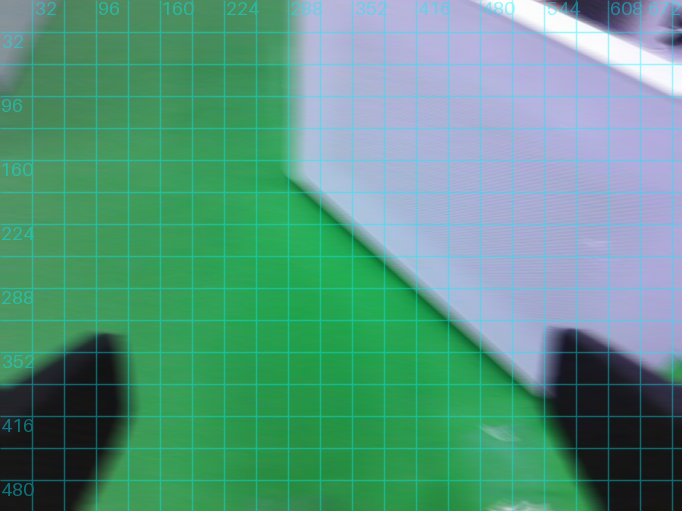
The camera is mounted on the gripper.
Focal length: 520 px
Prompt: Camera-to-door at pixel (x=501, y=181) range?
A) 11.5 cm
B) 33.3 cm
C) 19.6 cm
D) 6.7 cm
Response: B)

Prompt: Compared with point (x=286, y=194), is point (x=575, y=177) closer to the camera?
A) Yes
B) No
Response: A)

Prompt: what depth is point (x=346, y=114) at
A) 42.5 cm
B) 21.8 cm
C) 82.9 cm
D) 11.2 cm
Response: A)

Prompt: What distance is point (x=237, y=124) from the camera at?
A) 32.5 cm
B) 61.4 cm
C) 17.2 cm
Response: B)

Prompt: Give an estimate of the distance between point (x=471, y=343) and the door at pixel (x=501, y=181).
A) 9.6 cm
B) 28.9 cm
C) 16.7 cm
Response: C)

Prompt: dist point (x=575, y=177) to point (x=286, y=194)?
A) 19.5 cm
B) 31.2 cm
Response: B)

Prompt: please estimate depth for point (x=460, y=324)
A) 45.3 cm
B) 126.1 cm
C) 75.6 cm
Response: A)

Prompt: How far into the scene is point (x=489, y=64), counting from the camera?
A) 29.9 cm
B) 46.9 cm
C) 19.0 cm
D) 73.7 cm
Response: A)

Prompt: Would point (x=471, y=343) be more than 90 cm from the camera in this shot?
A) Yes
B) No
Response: B)

